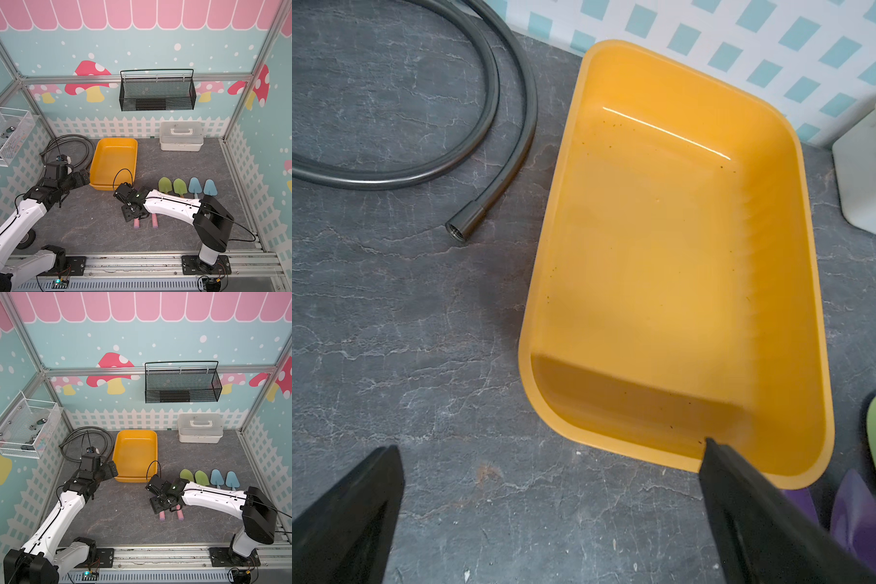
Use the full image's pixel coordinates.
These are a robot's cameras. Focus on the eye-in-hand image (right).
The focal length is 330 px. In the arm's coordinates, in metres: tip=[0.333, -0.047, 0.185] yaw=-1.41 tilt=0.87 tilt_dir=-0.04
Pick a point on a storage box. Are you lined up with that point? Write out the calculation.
Storage box: at (672, 262)
Spot straight below the gripper: (492, 439)
Offset right in the image ~ 0.175 m
Offset up in the image ~ 0.156 m
Image right, in the arm's axes = (cos(yaw), sin(yaw)) = (cos(-1.41), sin(-1.41)) = (0.160, -0.987)
Image up, in the arm's axes = (-sin(yaw), cos(yaw)) = (0.987, 0.160)
Move = offset right * image right + offset up * image up = 0.175 * (0.160, -0.987) + 0.156 * (0.987, 0.160) = (0.182, -0.148) m
New position = tip + move = (0.333, -0.047) + (0.182, -0.148) = (0.515, -0.195) m
Length of the move = sqrt(0.182**2 + (-0.148)**2) = 0.235 m
Lined up (within 0.02 m)? 0.235 >= 0.02, so no
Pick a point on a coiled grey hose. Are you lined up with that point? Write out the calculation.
Coiled grey hose: at (357, 100)
Spot straight below the gripper: (492, 439)
Offset right in the image ~ -0.148 m
Offset up in the image ~ 0.281 m
Image right, in the arm's axes = (cos(yaw), sin(yaw)) = (cos(-1.41), sin(-1.41)) = (0.160, -0.987)
Image up, in the arm's axes = (-sin(yaw), cos(yaw)) = (0.987, 0.160)
Move = offset right * image right + offset up * image up = -0.148 * (0.160, -0.987) + 0.281 * (0.987, 0.160) = (0.254, 0.191) m
New position = tip + move = (0.333, -0.047) + (0.254, 0.191) = (0.587, 0.144) m
Length of the move = sqrt(0.254**2 + 0.191**2) = 0.318 m
Lined up (within 0.02 m)? 0.318 >= 0.02, so no
